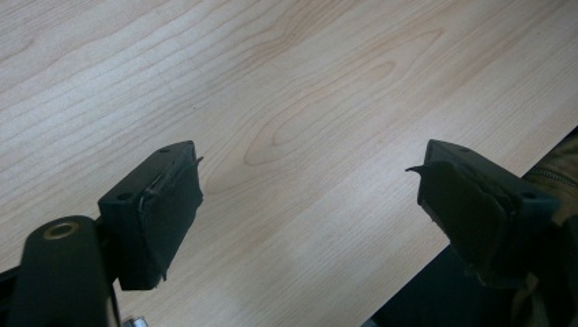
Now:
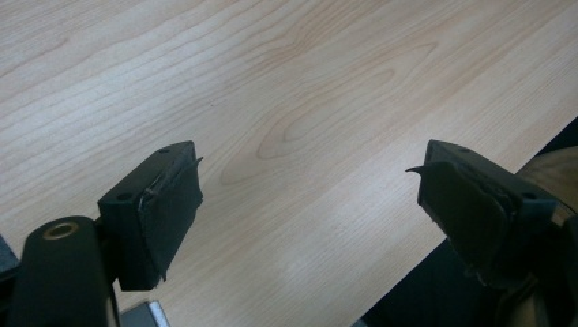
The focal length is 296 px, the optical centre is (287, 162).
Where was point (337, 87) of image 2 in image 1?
[331, 84]
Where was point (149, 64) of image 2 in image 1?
[124, 65]
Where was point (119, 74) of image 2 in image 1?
[92, 77]
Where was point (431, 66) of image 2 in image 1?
[436, 55]
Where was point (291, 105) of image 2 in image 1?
[280, 105]
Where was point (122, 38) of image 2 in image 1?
[93, 38]
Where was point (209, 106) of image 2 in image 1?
[191, 110]
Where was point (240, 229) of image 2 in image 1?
[228, 241]
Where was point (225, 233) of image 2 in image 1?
[212, 245]
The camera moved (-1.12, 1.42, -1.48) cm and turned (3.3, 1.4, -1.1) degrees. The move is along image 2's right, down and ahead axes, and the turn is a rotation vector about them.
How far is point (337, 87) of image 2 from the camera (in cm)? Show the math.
In image 1: (331, 84)
Lens distortion: small
With the camera's turn undone = (331, 84) rotated by (-3.3, -1.4, 1.1) degrees = (324, 103)
Disparity in y = 103 − 87 = 16 px
Pixels from centre = 103 − 162 = -59 px
Depth = (focal length × move down − pixels from centre × move ahead) ÷ disparity = (296 × 1.42 − (-59) × (-1.48)) ÷ 16 = (420.32 − 87.32) ÷ 16 = 333 ÷ 16 = 20.8 cm
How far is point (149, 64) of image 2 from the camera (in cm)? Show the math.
In image 1: (124, 65)
Lens distortion: small
With the camera's turn undone = (124, 65) rotated by (-3.3, -1.4, 1.1) degrees = (119, 79)
Disparity in x = 119 − 149 = -30 px
Pixels from centre = 119 − 287 = -168 px
Depth = (focal length × move right − pixels from centre × move ahead) ÷ disparity = (296 × (-1.12) − (-168) × (-1.48)) ÷ (-30) = (-331.52 − 248.64) ÷ (-30) = -580.16 ÷ (-30) = 19.3 cm
